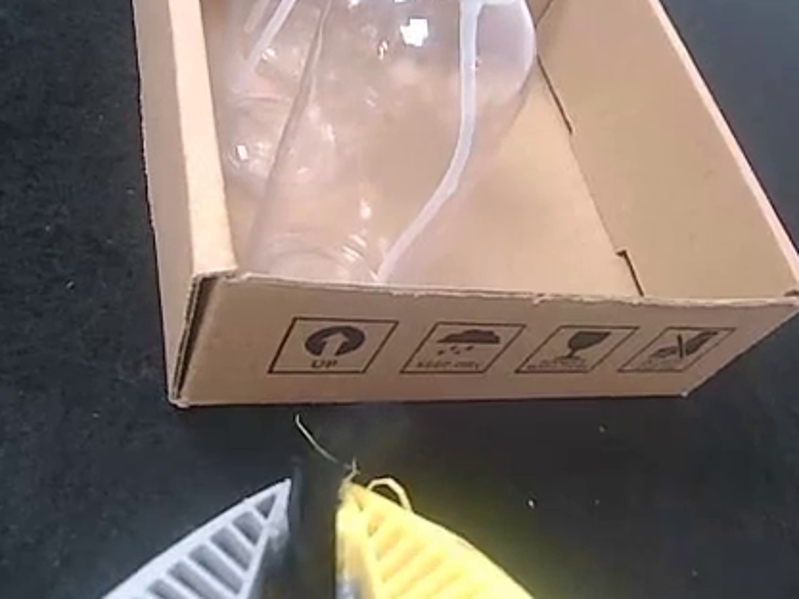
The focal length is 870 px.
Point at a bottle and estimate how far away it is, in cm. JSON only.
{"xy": [424, 48], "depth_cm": 15.9}
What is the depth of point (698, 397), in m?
0.264
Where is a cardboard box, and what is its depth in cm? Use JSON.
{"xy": [619, 259], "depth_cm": 28.3}
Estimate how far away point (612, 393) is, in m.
0.246
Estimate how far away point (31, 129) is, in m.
0.229
